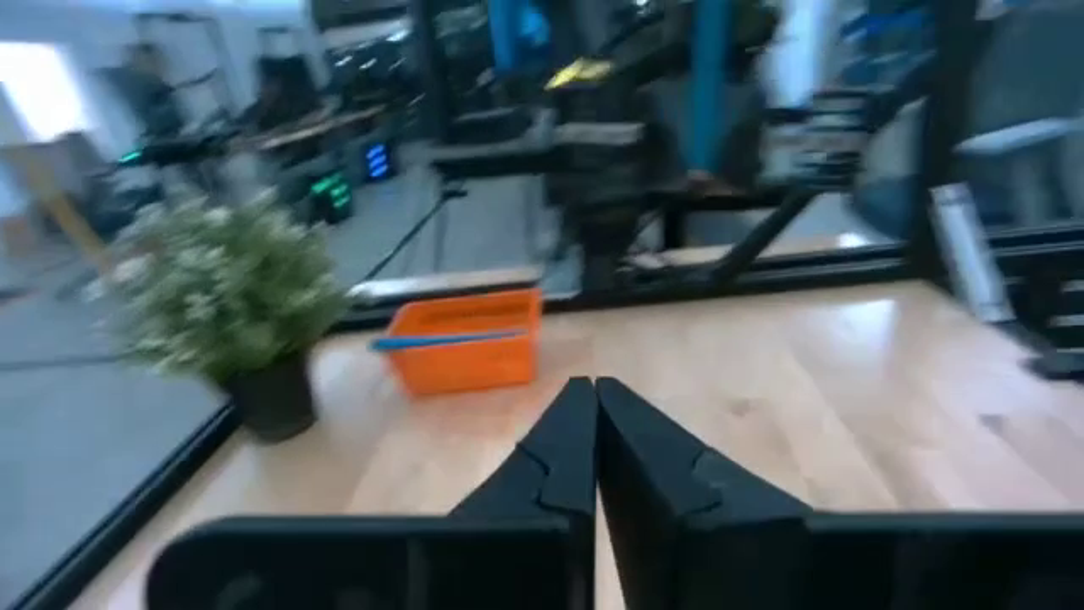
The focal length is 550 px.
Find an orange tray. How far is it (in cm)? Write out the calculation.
Pixel: (492, 363)
Endpoints: (389, 352), (536, 335)
Span in pixels = √((536 - 389)² + (352 - 335)²) = 148 px
Real span ≈ 13.7 cm
Distance = focal length · real span / span in pixels = 550 · 13.7 / 148 = 50.9 cm
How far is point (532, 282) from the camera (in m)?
0.735
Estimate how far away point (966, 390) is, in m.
0.433
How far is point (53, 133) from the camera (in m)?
3.773
